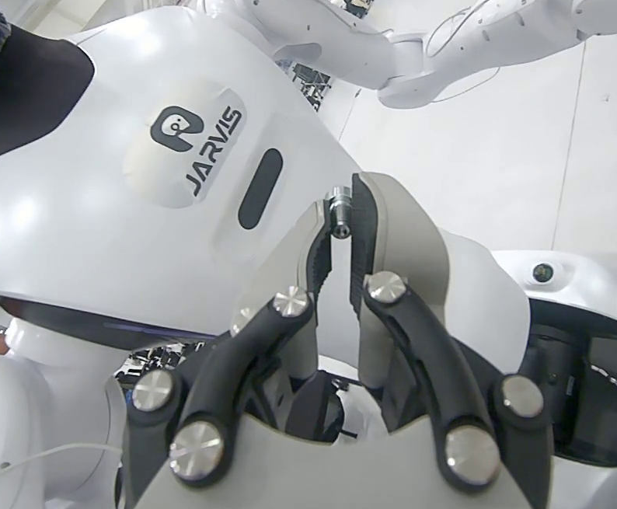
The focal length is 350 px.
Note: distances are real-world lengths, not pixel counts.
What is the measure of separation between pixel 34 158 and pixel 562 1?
51.9 centimetres

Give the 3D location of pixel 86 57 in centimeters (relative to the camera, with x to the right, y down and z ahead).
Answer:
(-19.4, -17.6, 30.3)

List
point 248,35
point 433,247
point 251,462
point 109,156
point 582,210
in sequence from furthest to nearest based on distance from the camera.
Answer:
point 582,210, point 248,35, point 109,156, point 433,247, point 251,462

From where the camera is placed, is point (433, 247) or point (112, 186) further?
point (112, 186)

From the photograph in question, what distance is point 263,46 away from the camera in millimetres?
389

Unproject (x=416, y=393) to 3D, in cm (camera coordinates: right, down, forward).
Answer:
(2.3, 2.8, 7.6)

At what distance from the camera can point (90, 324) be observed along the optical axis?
32.9cm

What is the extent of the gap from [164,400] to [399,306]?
5.1cm

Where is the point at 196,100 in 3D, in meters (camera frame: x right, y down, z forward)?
(-0.099, -0.140, 0.302)

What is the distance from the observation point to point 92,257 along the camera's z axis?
11.78 inches

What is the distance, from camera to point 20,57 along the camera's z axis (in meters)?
0.285

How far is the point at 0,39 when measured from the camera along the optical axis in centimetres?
27.7

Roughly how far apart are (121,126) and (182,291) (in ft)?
0.486

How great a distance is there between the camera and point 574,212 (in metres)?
1.047

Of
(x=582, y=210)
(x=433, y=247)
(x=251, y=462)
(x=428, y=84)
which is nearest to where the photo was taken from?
(x=251, y=462)

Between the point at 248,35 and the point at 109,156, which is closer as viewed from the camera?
the point at 109,156

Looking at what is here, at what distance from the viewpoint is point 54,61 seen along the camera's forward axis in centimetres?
29.3

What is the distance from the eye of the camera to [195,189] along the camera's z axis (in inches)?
12.06

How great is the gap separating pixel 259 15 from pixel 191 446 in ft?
1.393

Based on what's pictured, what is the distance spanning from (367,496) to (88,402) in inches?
14.81

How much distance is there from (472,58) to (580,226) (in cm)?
91.8

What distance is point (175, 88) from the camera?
0.303 metres

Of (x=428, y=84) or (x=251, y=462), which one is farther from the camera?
(x=428, y=84)
